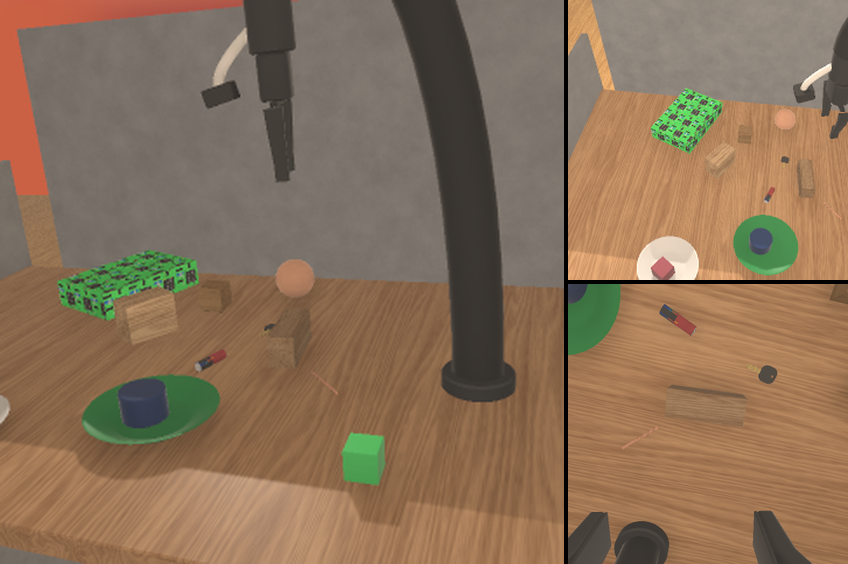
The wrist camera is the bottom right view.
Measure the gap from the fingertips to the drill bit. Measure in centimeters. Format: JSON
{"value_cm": 27.4}
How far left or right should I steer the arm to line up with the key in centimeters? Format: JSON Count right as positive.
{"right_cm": 9.7}
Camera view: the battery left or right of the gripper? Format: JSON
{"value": "left"}
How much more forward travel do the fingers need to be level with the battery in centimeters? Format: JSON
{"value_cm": 24.1}
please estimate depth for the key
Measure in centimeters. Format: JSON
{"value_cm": 34.0}
